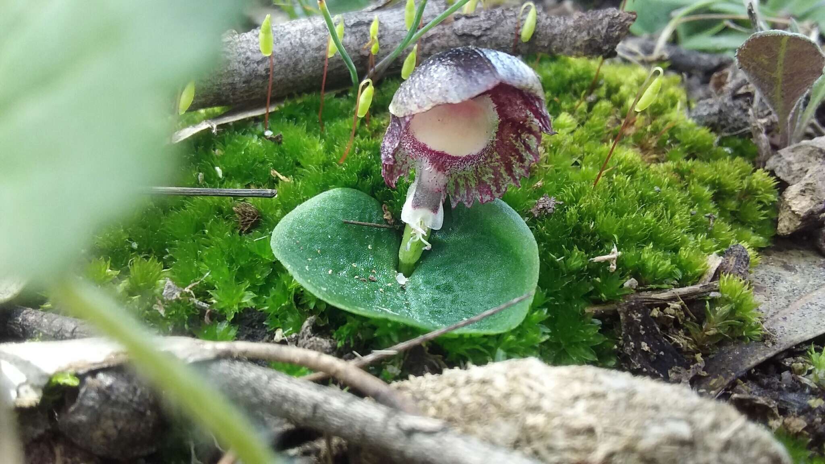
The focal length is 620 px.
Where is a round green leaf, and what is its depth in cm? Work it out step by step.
Location: (440, 277)
Edge pixels: (271, 243), (536, 280)
Span in the image = sqrt((536 - 271)^2 + (280 - 243)^2) = 268 px
True span ≈ 2.7 cm
Depth = focal length * true span / span in the image = 620 * 2.7 / 268 = 6.2 cm
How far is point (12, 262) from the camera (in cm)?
2.9
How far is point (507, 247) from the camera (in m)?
0.065
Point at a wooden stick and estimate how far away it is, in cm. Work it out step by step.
Location: (215, 191)
Edge pixels: (149, 190), (276, 193)
Span in the image = sqrt((276 - 149)^2 + (193 - 190)^2) = 127 px
True span ≈ 1.3 cm
Depth = focal length * true span / span in the image = 620 * 1.3 / 127 = 6.3 cm
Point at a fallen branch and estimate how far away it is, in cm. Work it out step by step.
Location: (255, 400)
Edge pixels: (0, 354), (532, 461)
Span in the image = sqrt((532 - 0)^2 + (461 - 354)^2) = 543 px
True span ≈ 3.8 cm
Depth = focal length * true span / span in the image = 620 * 3.8 / 543 = 4.3 cm
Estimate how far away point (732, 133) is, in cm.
9.4
